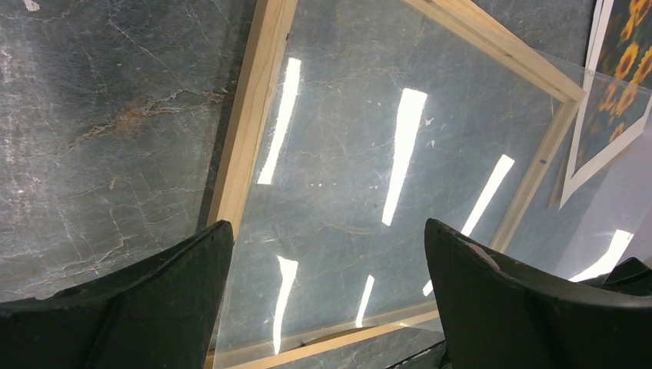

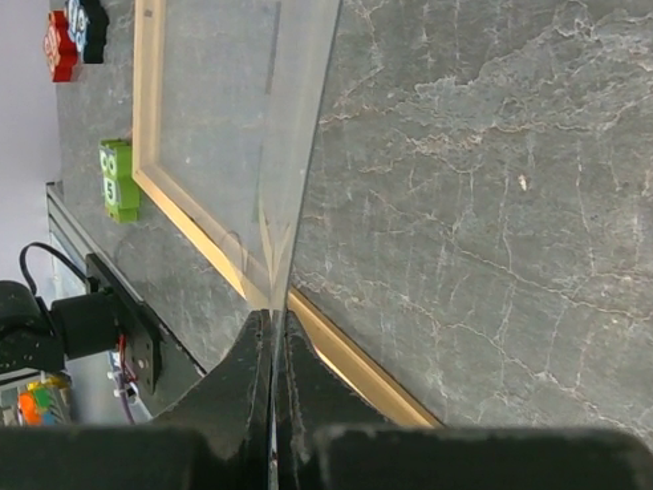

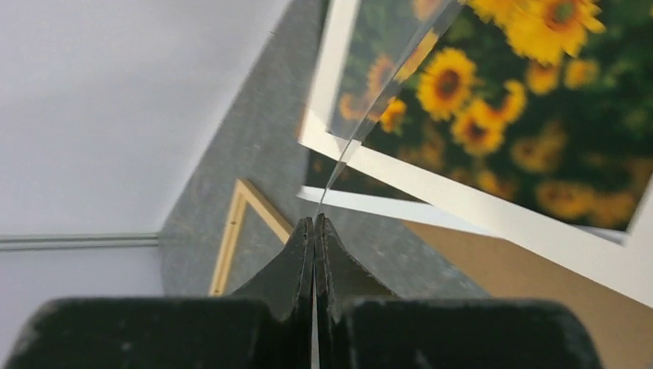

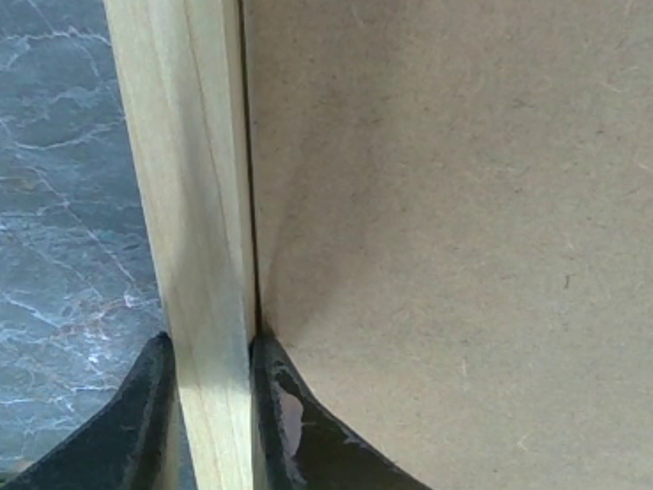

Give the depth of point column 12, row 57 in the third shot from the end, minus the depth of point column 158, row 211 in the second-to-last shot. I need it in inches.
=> -10.6
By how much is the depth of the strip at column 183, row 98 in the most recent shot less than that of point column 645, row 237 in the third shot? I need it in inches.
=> 4.6
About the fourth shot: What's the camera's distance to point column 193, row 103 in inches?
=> 4.1
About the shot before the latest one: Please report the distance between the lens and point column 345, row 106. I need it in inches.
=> 17.2
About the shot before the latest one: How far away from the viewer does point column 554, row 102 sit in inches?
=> 10.4
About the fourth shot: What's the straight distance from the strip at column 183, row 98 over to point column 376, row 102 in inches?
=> 1.2
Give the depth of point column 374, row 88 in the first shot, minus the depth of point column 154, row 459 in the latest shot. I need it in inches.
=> 6.3
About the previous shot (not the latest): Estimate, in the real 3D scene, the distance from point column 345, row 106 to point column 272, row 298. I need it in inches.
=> 14.8
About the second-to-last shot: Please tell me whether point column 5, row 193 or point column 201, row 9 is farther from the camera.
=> point column 5, row 193
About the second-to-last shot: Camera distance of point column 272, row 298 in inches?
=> 3.0
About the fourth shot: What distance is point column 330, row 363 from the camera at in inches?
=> 6.4
